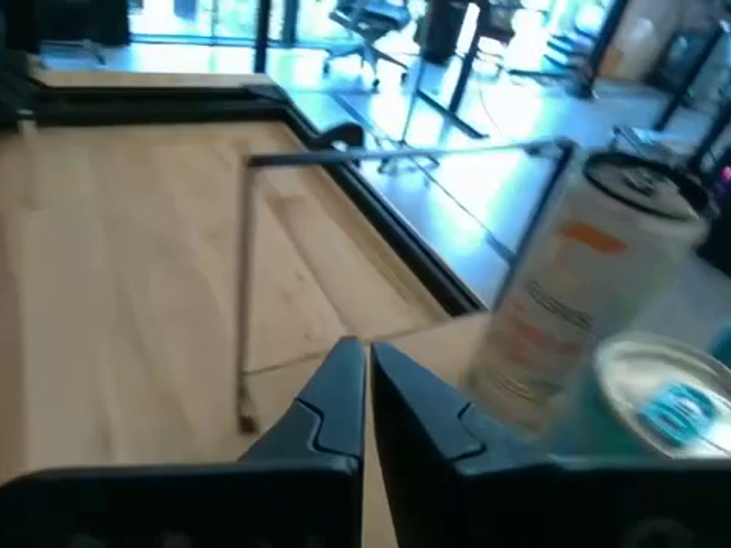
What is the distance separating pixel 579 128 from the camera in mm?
3767

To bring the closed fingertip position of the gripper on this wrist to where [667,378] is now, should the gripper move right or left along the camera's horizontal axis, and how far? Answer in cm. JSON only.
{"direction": "right", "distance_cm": 8.8}

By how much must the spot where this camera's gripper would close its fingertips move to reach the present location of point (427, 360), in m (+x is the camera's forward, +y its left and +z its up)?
(0.216, -0.037, -0.037)

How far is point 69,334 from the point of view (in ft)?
1.085

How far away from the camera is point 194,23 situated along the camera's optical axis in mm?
3283

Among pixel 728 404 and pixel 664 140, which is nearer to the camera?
pixel 728 404

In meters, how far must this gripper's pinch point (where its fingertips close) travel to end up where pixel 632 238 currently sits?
0.135

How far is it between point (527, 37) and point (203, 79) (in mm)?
4560

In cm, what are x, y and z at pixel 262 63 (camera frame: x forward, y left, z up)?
(263.5, 55.8, 114.1)

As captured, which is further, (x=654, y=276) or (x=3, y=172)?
(x=3, y=172)

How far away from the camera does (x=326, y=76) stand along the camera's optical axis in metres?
3.556

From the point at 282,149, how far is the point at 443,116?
304.7cm

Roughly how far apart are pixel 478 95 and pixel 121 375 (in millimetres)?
3979

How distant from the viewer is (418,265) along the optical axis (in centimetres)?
47.1

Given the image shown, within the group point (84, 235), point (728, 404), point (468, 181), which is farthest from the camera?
point (468, 181)

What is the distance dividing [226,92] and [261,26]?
6.953ft

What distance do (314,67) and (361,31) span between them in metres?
0.416

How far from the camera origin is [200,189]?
0.507 metres

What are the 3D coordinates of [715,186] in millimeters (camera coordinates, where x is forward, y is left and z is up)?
(2554, -1722, 434)

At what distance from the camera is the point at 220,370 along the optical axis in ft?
1.106

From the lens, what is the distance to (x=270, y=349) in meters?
0.363

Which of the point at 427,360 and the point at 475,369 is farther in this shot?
the point at 427,360

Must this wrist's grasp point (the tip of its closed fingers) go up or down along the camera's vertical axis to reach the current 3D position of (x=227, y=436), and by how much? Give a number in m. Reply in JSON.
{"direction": "down", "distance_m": 0.082}

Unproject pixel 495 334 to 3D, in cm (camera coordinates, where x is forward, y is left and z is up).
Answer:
(26.6, -6.8, -3.2)

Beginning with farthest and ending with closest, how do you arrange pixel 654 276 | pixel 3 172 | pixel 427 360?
pixel 3 172 → pixel 427 360 → pixel 654 276

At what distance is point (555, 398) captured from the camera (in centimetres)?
26.1

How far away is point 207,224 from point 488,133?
3150mm
